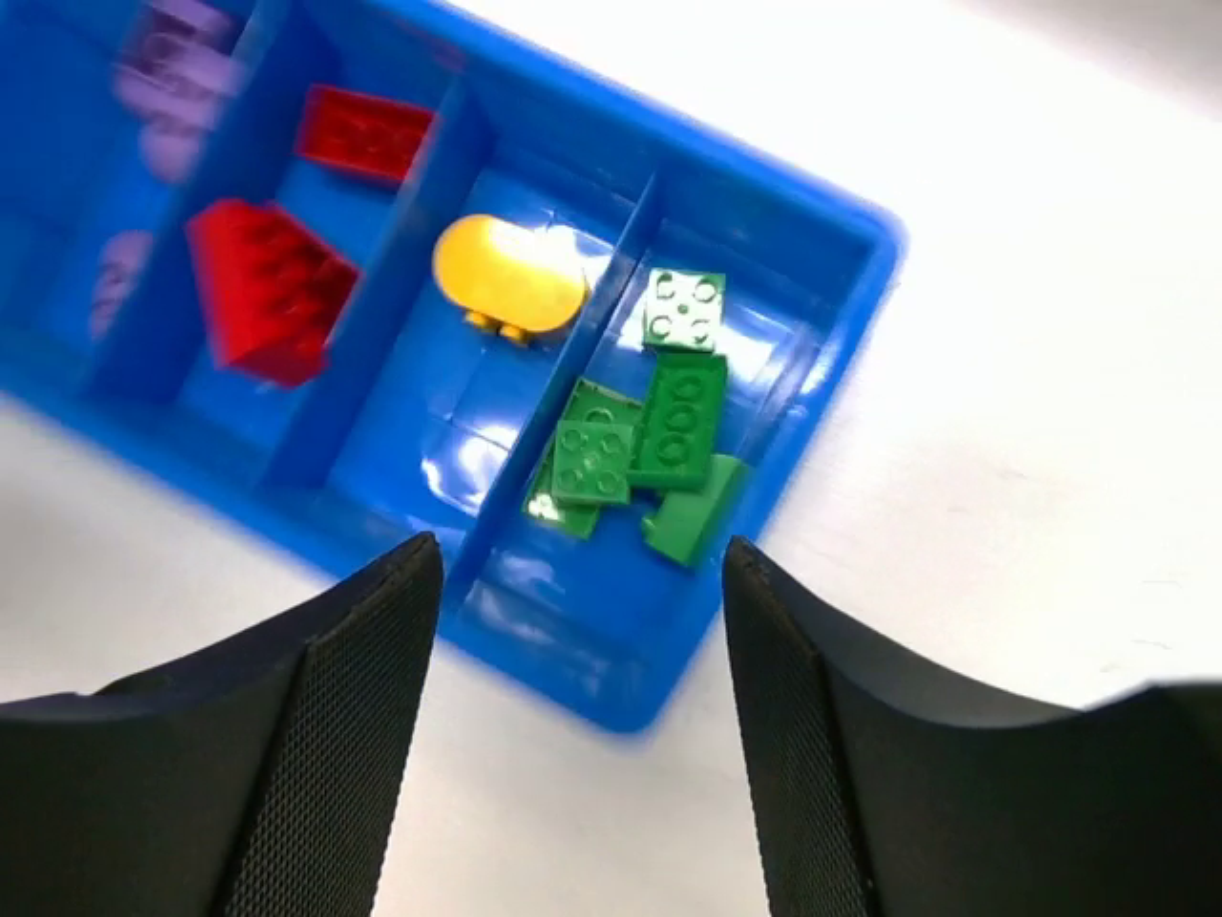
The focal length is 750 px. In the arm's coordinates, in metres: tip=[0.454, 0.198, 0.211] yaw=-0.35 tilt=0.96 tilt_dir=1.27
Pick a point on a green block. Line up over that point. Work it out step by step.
Green block: at (690, 516)
Spot straight below the gripper: (624, 535)
Gap right in the picture ≈ 0.028 m
Gap up in the picture ≈ 0.008 m
Picture right, in the arm's axes = (cos(yaw), sin(yaw)) = (cos(-0.35), sin(-0.35)) = (0.939, -0.343)
Picture up, in the arm's axes = (-sin(yaw), cos(yaw)) = (0.343, 0.939)
Move = gap right · picture right + gap up · picture up = 0.028 · (0.939, -0.343) + 0.008 · (0.343, 0.939) = (0.029, -0.002) m
New position = tip + move = (0.454, 0.198) + (0.029, -0.002) = (0.483, 0.196) m
Distance to move = √(0.029² + (-0.002)²) = 0.029 m
Lined up before moving (within 0.02 m)? 0.029 ≥ 0.02, so no
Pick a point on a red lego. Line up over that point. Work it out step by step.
Red lego: at (273, 285)
Spot straight below the gripper: (624, 535)
Gap right in the picture ≈ -0.124 m
Gap up in the picture ≈ 0.090 m
Picture right, in the arm's axes = (cos(yaw), sin(yaw)) = (cos(-0.35), sin(-0.35)) = (0.939, -0.343)
Picture up, in the arm's axes = (-sin(yaw), cos(yaw)) = (0.343, 0.939)
Move = gap right · picture right + gap up · picture up = -0.124 · (0.939, -0.343) + 0.090 · (0.343, 0.939) = (-0.086, 0.127) m
New position = tip + move = (0.454, 0.198) + (-0.086, 0.127) = (0.368, 0.325) m
Distance to move = √((-0.086)² + 0.127²) = 0.153 m
Lined up before moving (within 0.02 m)? 0.153 ≥ 0.02, so no
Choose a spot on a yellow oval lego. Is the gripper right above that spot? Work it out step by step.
Yellow oval lego: at (516, 277)
Spot straight below the gripper: (624, 535)
Gap right in the picture ≈ -0.044 m
Gap up in the picture ≈ 0.105 m
Picture right, in the arm's axes = (cos(yaw), sin(yaw)) = (cos(-0.35), sin(-0.35)) = (0.939, -0.343)
Picture up, in the arm's axes = (-sin(yaw), cos(yaw)) = (0.343, 0.939)
Move = gap right · picture right + gap up · picture up = -0.044 · (0.939, -0.343) + 0.105 · (0.343, 0.939) = (-0.005, 0.114) m
New position = tip + move = (0.454, 0.198) + (-0.005, 0.114) = (0.449, 0.312) m
Distance to move = √((-0.005)² + 0.114²) = 0.114 m
Lined up (within 0.02 m)? 0.114 ≥ 0.02, so no
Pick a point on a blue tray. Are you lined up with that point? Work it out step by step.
Blue tray: at (422, 430)
Spot straight below the gripper: (624, 535)
Gap right in the picture ≈ -0.092 m
Gap up in the picture ≈ 0.046 m
Picture right, in the arm's axes = (cos(yaw), sin(yaw)) = (cos(-0.35), sin(-0.35)) = (0.939, -0.343)
Picture up, in the arm's axes = (-sin(yaw), cos(yaw)) = (0.343, 0.939)
Move = gap right · picture right + gap up · picture up = -0.092 · (0.939, -0.343) + 0.046 · (0.343, 0.939) = (-0.071, 0.075) m
New position = tip + move = (0.454, 0.198) + (-0.071, 0.075) = (0.383, 0.273) m
Distance to move = √((-0.071)² + 0.075²) = 0.103 m
Lined up (within 0.02 m)? 0.103 ≥ 0.02, so no
